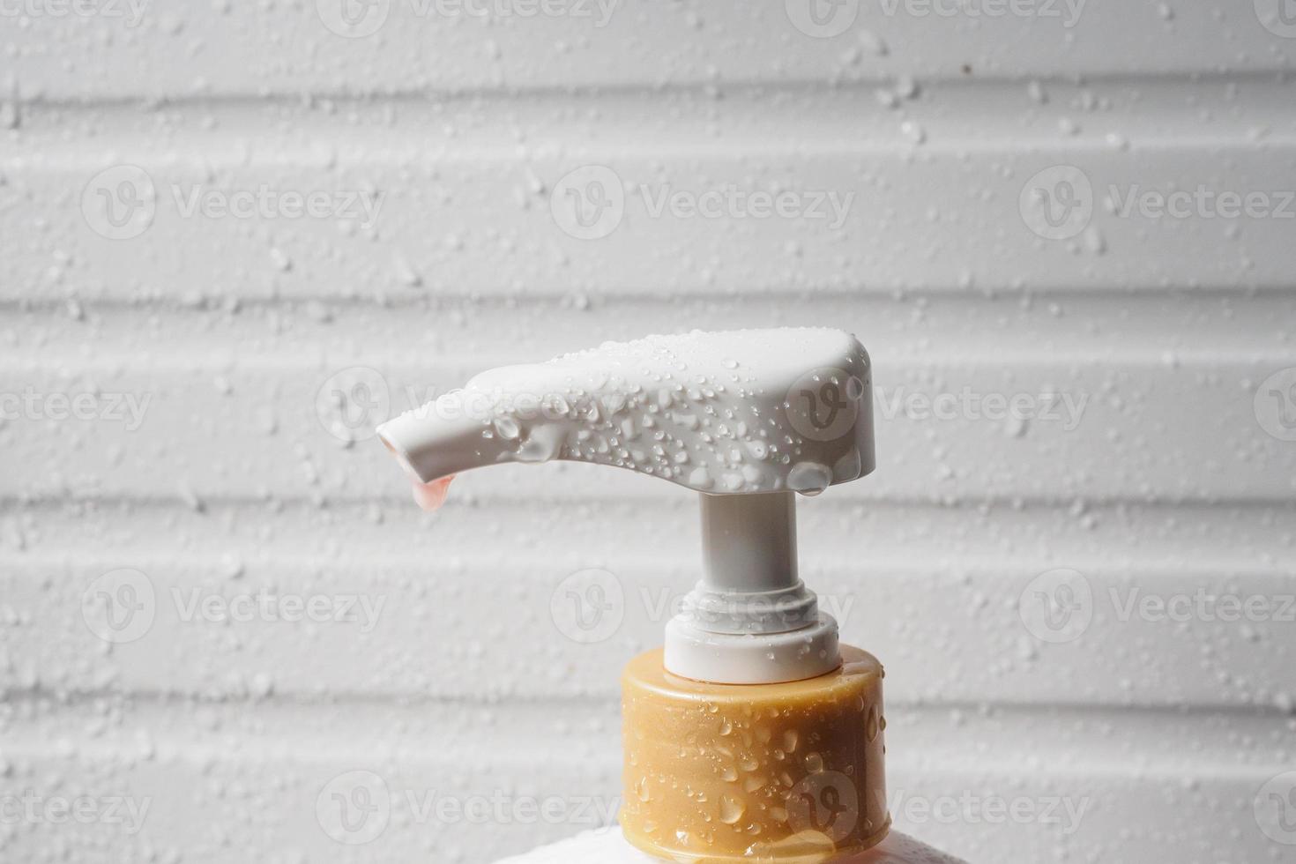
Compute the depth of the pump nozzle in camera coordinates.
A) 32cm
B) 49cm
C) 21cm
C
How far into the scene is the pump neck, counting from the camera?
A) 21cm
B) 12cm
A
